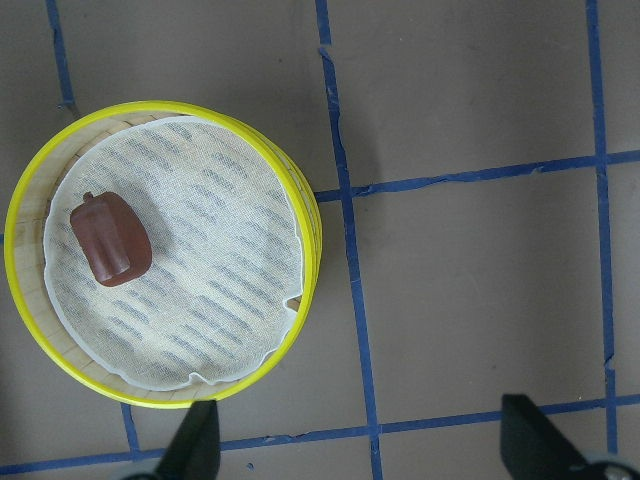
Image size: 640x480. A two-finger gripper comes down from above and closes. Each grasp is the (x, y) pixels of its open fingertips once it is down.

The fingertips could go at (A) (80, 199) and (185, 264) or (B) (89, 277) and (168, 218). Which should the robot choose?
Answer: B

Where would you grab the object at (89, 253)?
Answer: [[72, 249], [174, 226]]

